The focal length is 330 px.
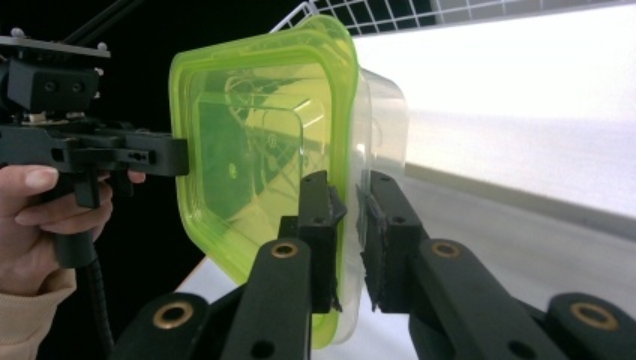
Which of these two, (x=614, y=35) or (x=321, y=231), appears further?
(x=614, y=35)

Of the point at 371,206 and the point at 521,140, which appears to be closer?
the point at 371,206

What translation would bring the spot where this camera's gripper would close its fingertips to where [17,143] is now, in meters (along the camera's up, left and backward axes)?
(0.029, 0.192, -0.086)

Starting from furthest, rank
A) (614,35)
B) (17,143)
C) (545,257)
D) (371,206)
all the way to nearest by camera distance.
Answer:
(614,35) > (545,257) > (17,143) > (371,206)

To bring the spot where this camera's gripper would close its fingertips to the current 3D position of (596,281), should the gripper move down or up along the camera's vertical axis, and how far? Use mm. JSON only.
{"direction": "down", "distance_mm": 77}

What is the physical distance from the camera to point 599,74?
0.379 metres

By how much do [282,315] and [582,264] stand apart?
32.9 centimetres

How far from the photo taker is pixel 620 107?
34.7 cm

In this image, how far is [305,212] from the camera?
0.081 metres

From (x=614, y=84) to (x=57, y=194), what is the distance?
0.544 meters

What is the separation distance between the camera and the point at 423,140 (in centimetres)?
46.4

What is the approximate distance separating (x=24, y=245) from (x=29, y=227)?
0.021 meters

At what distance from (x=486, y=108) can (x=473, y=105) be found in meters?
0.020

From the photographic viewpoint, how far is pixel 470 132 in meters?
0.431

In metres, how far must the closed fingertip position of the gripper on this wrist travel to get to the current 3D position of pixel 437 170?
0.345

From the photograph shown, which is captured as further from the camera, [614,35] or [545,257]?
[614,35]

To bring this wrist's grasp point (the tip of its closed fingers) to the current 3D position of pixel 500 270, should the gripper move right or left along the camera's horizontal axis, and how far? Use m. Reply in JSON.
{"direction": "right", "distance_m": 0.165}

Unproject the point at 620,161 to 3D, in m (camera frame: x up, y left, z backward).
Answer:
(0.018, -0.295, -0.316)

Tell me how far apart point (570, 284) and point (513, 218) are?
0.078 m

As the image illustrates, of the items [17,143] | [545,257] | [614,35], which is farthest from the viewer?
[614,35]

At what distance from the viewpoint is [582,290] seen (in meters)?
0.267

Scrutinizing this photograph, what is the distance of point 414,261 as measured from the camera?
7.0 cm

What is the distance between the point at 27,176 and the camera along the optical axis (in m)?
0.194

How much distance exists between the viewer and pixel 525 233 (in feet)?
1.045

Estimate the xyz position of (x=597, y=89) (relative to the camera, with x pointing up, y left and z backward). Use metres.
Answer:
(0.104, -0.321, -0.371)

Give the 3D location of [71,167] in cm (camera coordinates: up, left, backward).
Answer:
(0.7, 14.5, -19.0)

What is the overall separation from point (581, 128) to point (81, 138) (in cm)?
46.6
